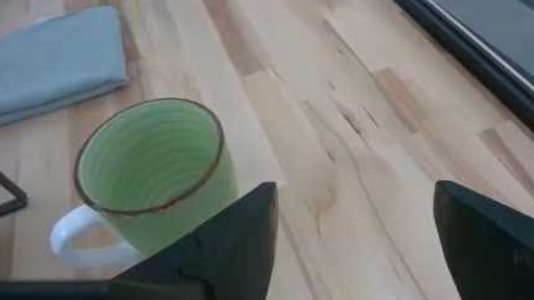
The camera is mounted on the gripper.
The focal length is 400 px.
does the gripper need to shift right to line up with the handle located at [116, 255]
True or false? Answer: false
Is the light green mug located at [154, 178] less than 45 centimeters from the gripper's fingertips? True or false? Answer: true
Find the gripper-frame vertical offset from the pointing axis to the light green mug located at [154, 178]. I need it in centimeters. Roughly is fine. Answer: down by 8 centimeters
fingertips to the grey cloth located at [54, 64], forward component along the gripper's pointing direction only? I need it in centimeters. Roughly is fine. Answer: approx. 33 centimeters
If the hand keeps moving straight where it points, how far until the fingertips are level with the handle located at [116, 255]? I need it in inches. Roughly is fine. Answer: approx. 6 inches
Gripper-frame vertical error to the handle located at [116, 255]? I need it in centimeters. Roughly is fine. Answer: down by 14 centimeters
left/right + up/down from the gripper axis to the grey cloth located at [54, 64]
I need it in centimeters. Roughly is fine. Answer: left by 30 centimeters and down by 3 centimeters
